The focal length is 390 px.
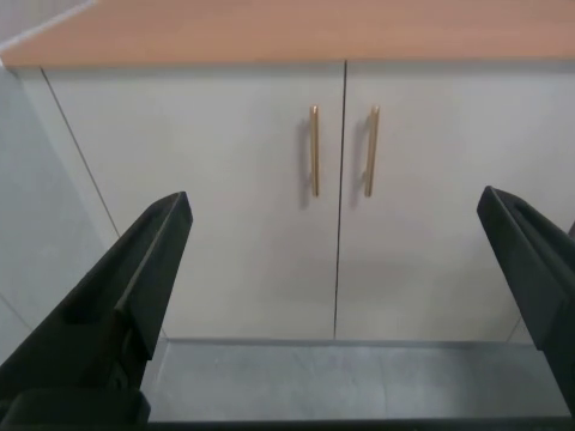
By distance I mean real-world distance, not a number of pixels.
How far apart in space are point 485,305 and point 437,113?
0.478 meters

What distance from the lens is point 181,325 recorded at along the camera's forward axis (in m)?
0.900

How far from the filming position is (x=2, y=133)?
523 mm

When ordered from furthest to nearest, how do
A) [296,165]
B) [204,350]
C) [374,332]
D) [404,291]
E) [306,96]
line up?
[204,350] > [374,332] > [404,291] > [296,165] > [306,96]

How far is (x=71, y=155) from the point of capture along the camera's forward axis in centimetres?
61.4

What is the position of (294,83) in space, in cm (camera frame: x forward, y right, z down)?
(50.8, 0.9, -17.1)

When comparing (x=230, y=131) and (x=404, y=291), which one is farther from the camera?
(x=404, y=291)

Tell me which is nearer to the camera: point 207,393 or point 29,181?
point 29,181

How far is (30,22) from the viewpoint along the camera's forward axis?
1.853ft

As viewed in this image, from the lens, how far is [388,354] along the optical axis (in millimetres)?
983

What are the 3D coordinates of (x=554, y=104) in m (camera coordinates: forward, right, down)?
(0.496, 0.353, -0.147)

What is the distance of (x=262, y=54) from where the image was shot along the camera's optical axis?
1.577 feet

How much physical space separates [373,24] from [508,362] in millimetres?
865

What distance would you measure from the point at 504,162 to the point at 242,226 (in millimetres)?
430

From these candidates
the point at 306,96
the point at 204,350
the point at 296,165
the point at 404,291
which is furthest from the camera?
the point at 204,350

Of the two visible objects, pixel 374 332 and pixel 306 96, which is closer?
pixel 306 96

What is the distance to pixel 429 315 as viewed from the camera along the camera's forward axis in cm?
83.0

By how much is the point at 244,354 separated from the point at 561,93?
2.856 feet

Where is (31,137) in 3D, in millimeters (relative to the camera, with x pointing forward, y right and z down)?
(566, -359, -111)

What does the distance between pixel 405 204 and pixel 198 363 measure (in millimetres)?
681

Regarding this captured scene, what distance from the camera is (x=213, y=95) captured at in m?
0.529

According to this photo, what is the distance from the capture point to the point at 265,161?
23.36 inches

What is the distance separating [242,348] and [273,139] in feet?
2.141
